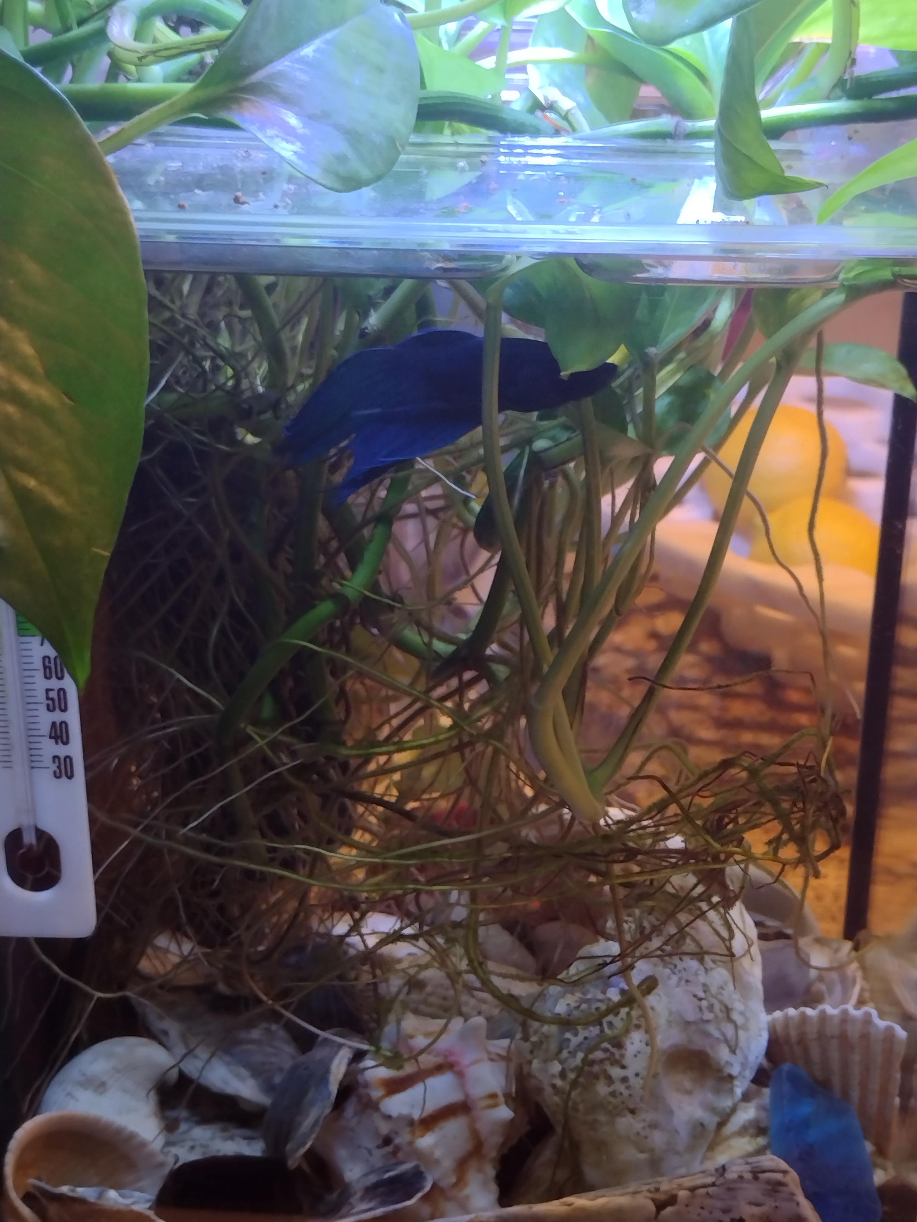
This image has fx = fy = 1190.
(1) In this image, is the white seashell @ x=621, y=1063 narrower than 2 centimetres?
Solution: No.
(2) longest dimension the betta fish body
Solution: 5.8 centimetres.
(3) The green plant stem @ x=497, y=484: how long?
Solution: 9.7 centimetres.
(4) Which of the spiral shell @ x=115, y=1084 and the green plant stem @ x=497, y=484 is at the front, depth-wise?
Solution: The green plant stem.
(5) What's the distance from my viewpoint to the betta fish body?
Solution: 20.6 centimetres.
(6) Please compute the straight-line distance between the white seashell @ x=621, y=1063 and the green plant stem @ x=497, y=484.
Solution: 11.4 centimetres.
